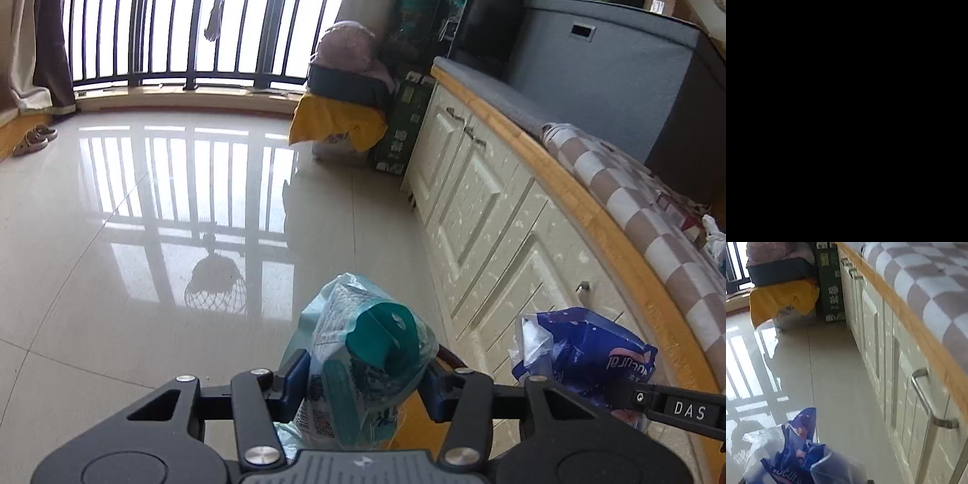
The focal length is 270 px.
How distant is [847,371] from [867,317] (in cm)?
37.2

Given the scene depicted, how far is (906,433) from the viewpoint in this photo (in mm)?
486

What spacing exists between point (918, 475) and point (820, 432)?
442 millimetres

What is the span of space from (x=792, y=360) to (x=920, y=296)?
0.99 meters

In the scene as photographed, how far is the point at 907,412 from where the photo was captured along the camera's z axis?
0.46 m

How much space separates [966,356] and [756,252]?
1.24 metres

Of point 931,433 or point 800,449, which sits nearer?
point 800,449

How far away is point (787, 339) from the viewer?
1346 mm

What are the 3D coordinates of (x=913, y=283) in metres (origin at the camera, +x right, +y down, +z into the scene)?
(0.064, -0.080, 0.249)

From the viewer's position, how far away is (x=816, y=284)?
50.44 inches

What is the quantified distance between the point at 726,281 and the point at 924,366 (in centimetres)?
184.7

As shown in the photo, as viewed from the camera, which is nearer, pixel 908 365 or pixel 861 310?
pixel 908 365

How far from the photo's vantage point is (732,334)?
1.51 meters

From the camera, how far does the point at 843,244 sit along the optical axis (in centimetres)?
71.8

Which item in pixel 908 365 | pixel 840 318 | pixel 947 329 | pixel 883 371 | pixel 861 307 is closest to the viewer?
pixel 947 329

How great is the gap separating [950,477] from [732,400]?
93.0 cm

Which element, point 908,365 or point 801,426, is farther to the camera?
point 908,365

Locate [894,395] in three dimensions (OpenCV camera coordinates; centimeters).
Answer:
(10.1, 6.7, 55.5)

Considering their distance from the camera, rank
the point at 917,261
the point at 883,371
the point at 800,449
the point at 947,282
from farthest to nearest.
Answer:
1. the point at 883,371
2. the point at 917,261
3. the point at 947,282
4. the point at 800,449

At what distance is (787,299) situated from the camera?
1.24 metres

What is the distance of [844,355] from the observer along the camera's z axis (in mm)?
1156

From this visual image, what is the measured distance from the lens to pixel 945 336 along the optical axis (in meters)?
0.19

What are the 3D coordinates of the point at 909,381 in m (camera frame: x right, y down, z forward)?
(0.101, 0.028, 0.425)
